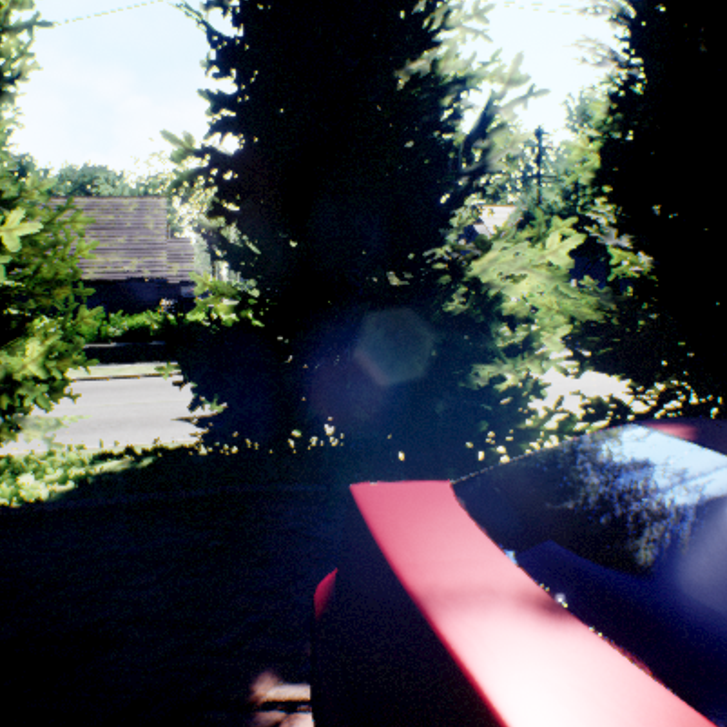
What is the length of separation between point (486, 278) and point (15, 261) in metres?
5.12

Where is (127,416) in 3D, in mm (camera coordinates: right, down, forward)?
(-5817, 1269, 13877)

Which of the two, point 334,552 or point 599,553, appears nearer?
point 599,553

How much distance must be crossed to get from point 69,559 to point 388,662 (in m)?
3.15

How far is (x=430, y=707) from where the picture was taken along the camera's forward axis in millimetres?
1429

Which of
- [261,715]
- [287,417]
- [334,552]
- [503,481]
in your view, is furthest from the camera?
[287,417]

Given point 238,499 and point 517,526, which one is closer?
point 517,526

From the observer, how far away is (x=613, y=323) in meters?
9.04

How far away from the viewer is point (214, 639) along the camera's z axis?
328 cm

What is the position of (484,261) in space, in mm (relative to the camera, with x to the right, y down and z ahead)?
(1231, -1075, 6117)

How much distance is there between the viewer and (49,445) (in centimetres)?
630

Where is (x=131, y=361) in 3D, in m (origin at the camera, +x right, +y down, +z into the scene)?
(-9.34, -0.10, 22.44)

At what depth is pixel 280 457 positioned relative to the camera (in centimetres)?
626

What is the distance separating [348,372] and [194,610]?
296cm

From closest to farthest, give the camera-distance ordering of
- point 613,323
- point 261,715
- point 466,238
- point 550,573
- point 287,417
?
1. point 550,573
2. point 261,715
3. point 287,417
4. point 613,323
5. point 466,238

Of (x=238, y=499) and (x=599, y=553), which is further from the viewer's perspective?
(x=238, y=499)

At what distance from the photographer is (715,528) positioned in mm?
1728

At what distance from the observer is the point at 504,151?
21.2 feet

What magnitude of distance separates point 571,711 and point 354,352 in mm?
4625

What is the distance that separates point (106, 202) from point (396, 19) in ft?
87.7

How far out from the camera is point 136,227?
88.8 ft

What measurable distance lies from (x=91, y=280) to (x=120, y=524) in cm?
2247

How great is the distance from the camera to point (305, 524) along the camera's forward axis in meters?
5.01
